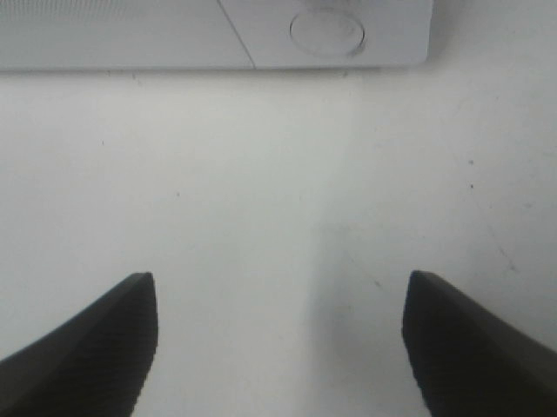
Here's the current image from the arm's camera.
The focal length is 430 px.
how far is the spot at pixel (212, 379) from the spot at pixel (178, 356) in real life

2.2 centimeters

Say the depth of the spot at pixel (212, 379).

21.9 centimeters

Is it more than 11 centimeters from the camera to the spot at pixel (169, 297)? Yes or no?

yes

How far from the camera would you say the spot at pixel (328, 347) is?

20.9 centimeters

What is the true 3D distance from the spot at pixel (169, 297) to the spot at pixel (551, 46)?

24.4 centimeters

